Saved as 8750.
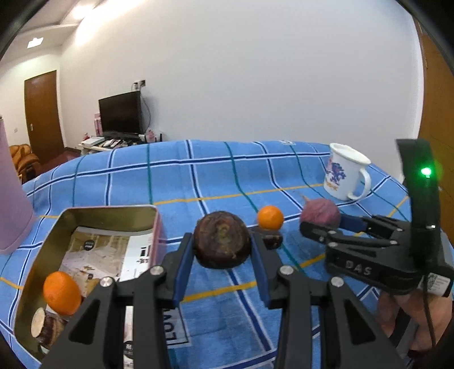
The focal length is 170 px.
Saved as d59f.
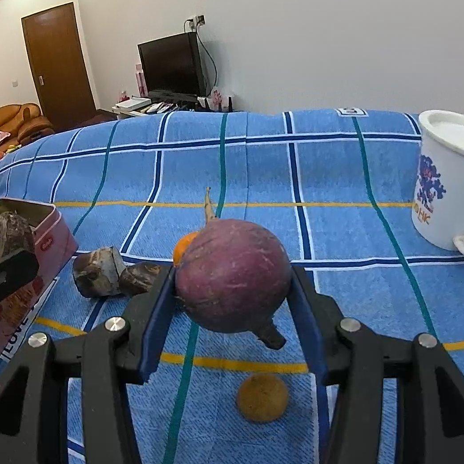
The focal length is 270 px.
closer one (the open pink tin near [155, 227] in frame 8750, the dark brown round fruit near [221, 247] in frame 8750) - The dark brown round fruit.
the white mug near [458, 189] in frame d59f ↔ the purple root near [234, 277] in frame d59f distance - 0.18 meters.
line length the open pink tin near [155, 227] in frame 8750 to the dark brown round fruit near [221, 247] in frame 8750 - 0.09 meters.
